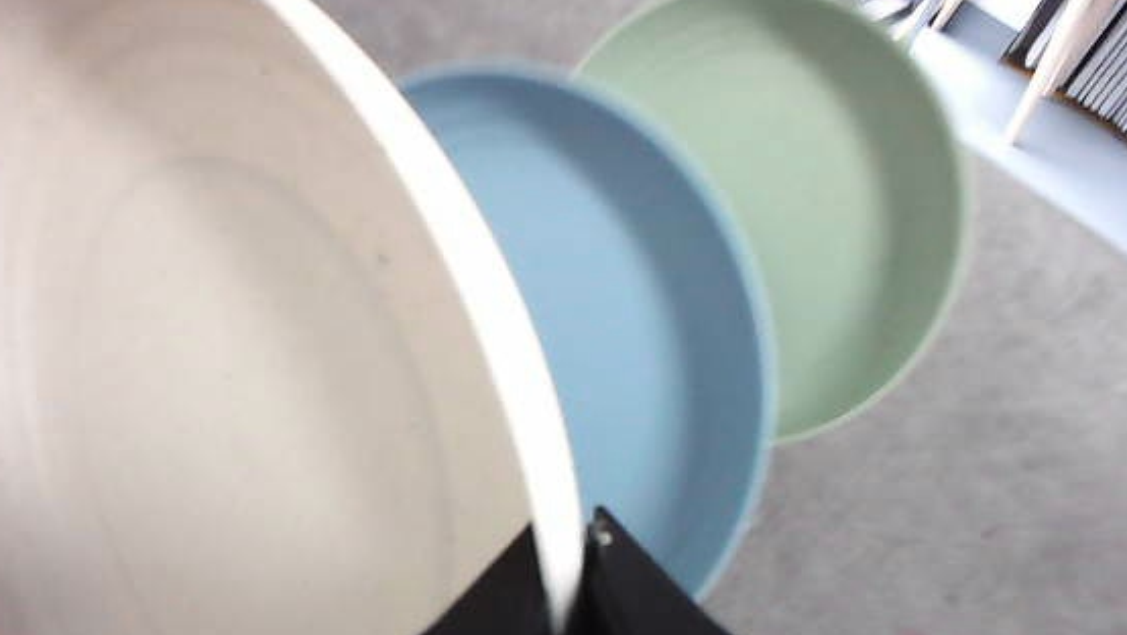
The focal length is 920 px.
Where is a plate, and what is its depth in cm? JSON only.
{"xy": [635, 279], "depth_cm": 30.2}
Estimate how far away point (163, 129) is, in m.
0.170
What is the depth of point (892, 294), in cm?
39.4
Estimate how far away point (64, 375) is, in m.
0.203
